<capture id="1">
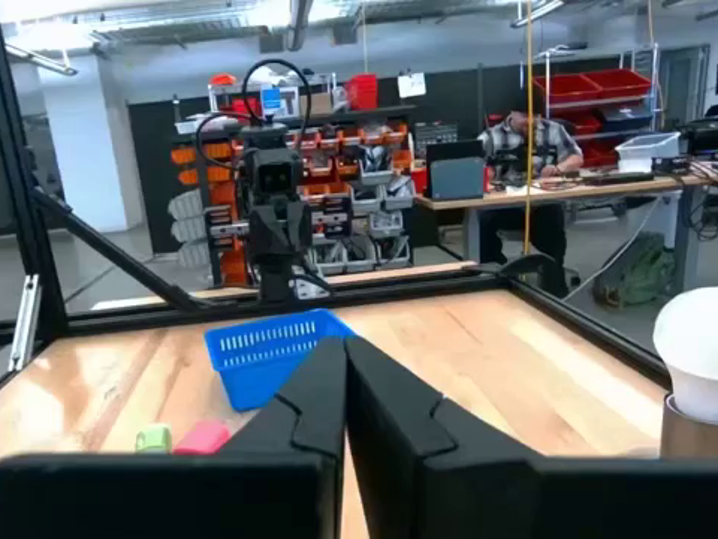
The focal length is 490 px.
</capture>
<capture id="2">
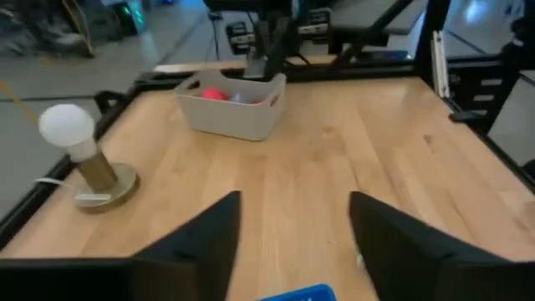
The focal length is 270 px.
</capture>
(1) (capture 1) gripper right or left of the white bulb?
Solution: left
